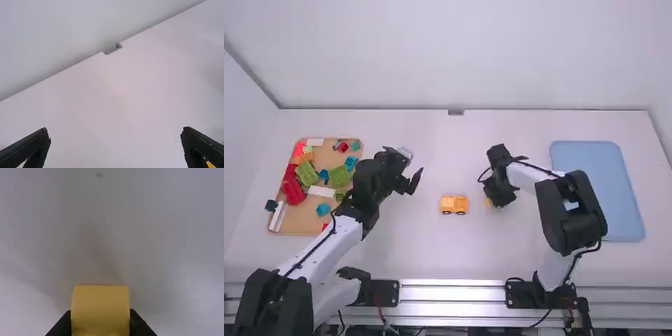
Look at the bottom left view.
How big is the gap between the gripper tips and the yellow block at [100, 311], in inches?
0.7 inches.

